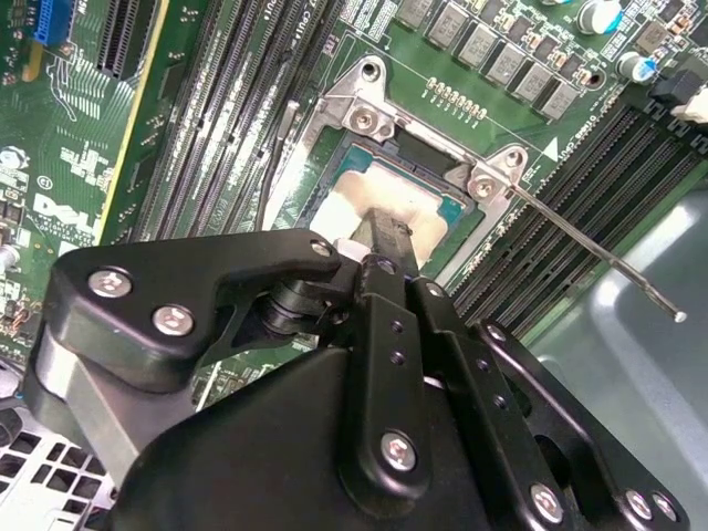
Input: Is the spot at pixel (418, 28) or the spot at pixel (569, 331) the nearer one?
A: the spot at pixel (569, 331)
B: the spot at pixel (418, 28)
Output: B: the spot at pixel (418, 28)
Input: what is distance between the spot at pixel (288, 122) and the spot at pixel (537, 409)
A: 25.1 cm
B: 7.3 cm
C: 16.6 cm
D: 11.0 cm
Output: D: 11.0 cm
Input: What's the range from the camera to the spot at pixel (89, 428)?
A: 6.6 cm
B: 3.6 cm
C: 1.1 cm
D: 1.9 cm
Output: A: 6.6 cm
Input: What's the distance from my viewpoint to the spot at pixel (537, 409)?
A: 10.3 cm
B: 3.6 cm
C: 6.1 cm
D: 2.2 cm
Output: A: 10.3 cm
Input: Estimate, in the real 3D scene, the distance from the spot at pixel (632, 249) to the spot at pixel (418, 28).
A: 16.4 cm
B: 8.3 cm
C: 11.7 cm
Output: C: 11.7 cm
Input: distance from camera to the spot at pixel (288, 122)?
A: 14.2 cm
B: 7.4 cm
Output: A: 14.2 cm
Input: Camera-to-spot at pixel (238, 273) range?
A: 8.8 cm
B: 4.6 cm
C: 1.3 cm
D: 2.4 cm
Output: A: 8.8 cm
